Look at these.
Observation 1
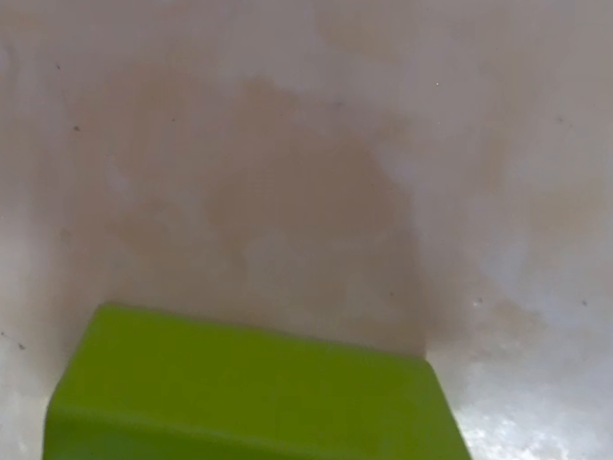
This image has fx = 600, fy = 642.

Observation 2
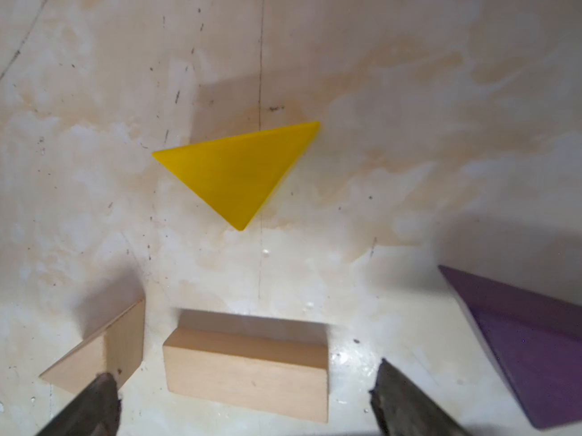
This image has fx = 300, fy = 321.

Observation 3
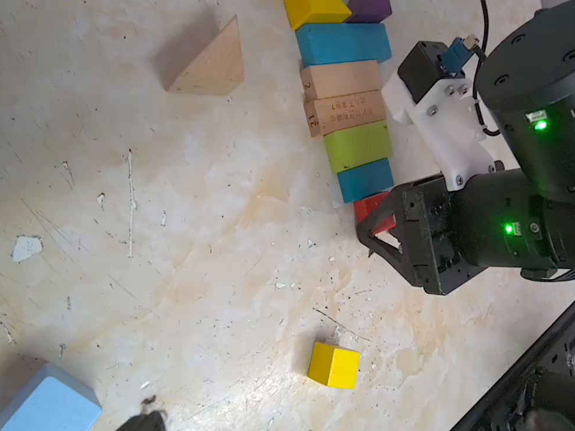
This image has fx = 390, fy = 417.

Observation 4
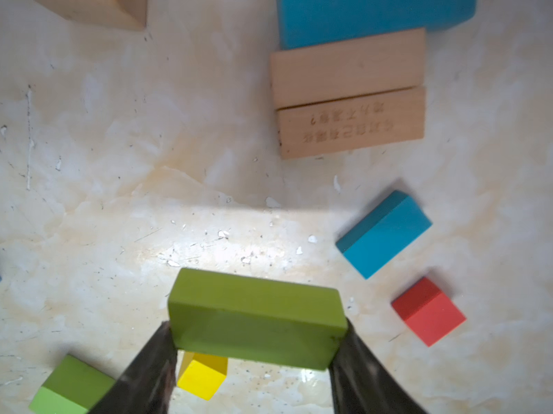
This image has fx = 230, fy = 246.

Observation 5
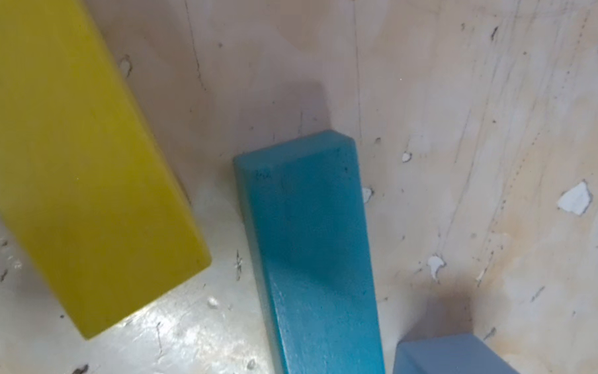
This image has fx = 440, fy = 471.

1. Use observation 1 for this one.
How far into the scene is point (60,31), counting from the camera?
8.6 cm
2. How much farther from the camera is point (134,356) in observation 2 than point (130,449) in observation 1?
6.7 cm
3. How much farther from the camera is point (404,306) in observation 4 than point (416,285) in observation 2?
4.6 cm
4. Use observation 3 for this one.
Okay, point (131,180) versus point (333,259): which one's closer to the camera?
Point (131,180)
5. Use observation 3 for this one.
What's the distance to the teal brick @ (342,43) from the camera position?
31.3 cm
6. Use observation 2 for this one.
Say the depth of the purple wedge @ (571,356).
9.4 cm
